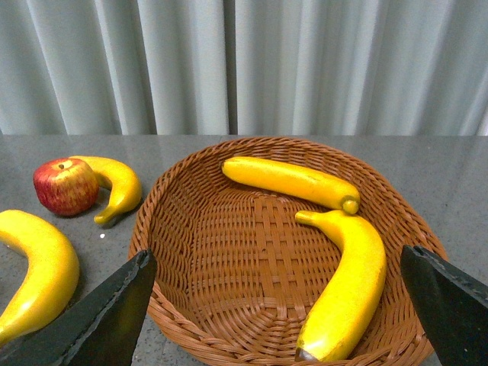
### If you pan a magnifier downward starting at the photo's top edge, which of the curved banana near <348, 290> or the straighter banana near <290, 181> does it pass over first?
the straighter banana

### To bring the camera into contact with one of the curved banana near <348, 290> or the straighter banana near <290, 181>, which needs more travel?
the straighter banana

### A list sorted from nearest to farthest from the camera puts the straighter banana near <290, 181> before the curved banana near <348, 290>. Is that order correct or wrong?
wrong

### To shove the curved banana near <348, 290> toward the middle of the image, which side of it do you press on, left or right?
right

